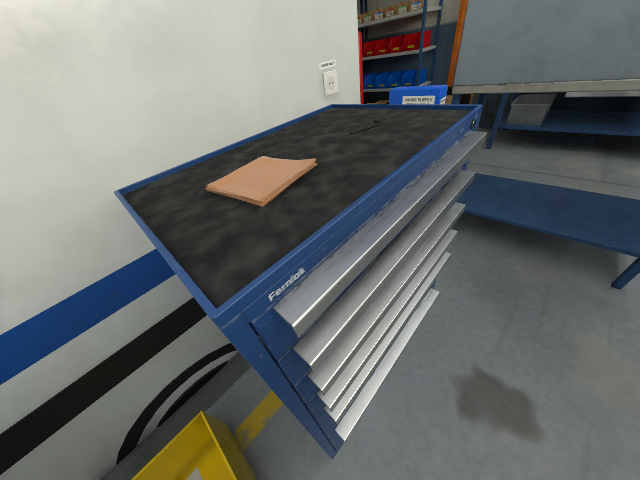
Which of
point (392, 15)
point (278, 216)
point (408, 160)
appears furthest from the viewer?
point (392, 15)

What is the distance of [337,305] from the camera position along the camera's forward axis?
1.107 feet

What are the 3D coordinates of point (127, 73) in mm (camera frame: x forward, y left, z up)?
(549, 463, 400)

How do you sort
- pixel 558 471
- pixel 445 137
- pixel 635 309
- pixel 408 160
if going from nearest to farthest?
pixel 408 160
pixel 445 137
pixel 558 471
pixel 635 309

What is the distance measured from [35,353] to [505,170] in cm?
303.8

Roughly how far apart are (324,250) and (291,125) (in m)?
0.558

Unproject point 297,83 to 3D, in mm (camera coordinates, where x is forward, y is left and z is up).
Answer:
(881, 87, 603)

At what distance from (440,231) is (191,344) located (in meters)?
1.035

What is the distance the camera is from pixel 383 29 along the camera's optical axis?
10.222ft

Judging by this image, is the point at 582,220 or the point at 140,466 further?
the point at 582,220

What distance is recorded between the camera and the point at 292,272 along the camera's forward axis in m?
0.243

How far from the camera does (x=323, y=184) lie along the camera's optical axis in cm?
36.4

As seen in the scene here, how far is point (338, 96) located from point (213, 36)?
570 mm

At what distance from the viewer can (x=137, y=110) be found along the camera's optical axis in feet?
1.919

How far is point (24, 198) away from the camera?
505 millimetres

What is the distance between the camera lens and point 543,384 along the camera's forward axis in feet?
2.919

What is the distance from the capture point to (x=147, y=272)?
738mm

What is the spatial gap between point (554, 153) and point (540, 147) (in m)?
0.174

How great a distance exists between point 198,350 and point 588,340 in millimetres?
1682

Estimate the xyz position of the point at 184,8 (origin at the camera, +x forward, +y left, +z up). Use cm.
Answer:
(58.0, 34.4, 58.8)

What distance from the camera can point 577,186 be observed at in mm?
1770

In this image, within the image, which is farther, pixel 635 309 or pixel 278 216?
pixel 635 309

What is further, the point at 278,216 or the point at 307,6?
the point at 307,6
